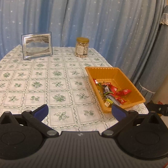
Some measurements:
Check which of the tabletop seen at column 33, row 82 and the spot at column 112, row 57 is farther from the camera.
spot at column 112, row 57
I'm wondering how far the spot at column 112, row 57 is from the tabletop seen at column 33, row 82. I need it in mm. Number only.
965
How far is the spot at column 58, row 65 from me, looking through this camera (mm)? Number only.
572
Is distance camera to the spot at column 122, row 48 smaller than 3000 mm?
Yep
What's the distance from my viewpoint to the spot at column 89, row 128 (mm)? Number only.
305
